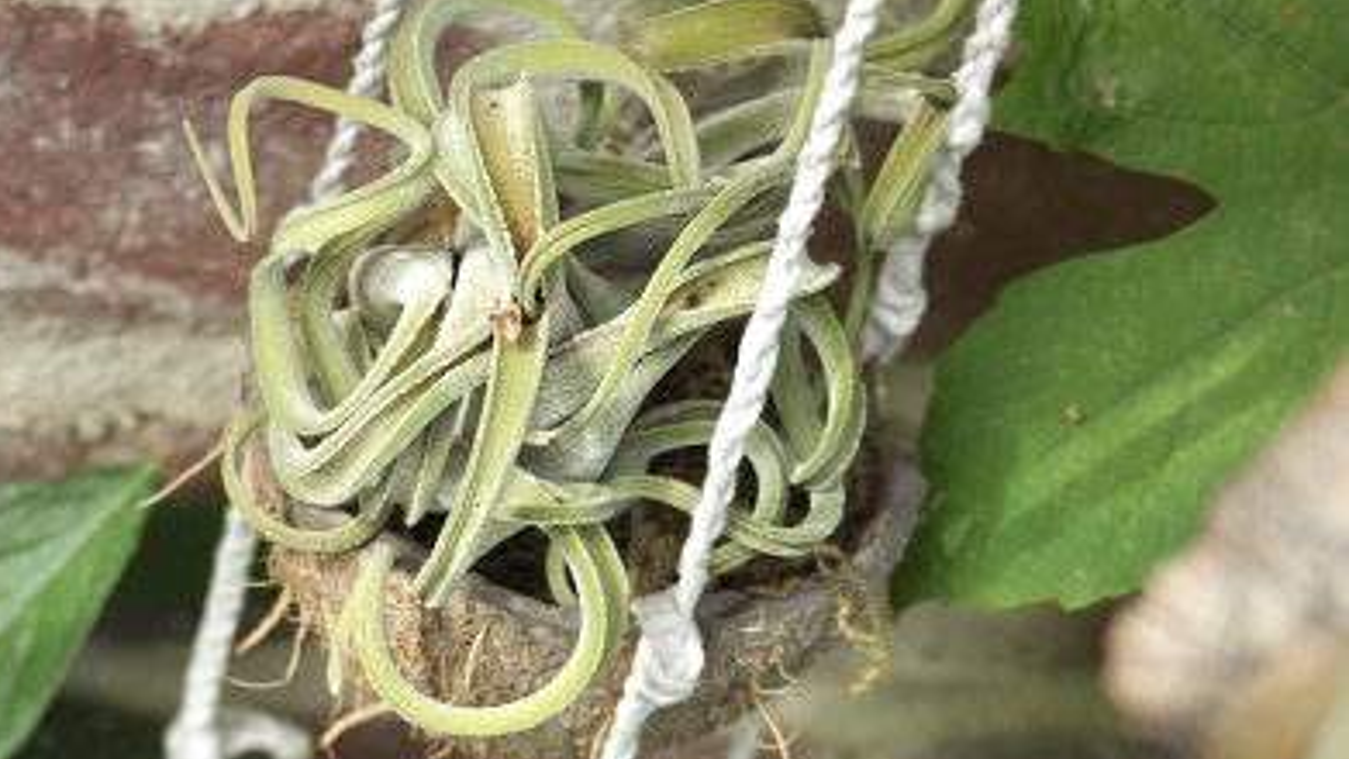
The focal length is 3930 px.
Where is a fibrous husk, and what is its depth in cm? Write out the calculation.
Position in the image: (543, 636)
Opposite edges: (322, 636), (881, 615)
Size in the image = √((881 - 322)² + (636 - 615)²) = 559 px
Physical size ≈ 8.9 cm
Depth = focal length · physical size / size in the image = 3930 · 8.9 / 559 = 62.6 cm
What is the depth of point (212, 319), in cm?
72.6
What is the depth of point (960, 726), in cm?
81.1
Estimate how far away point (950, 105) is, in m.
0.62
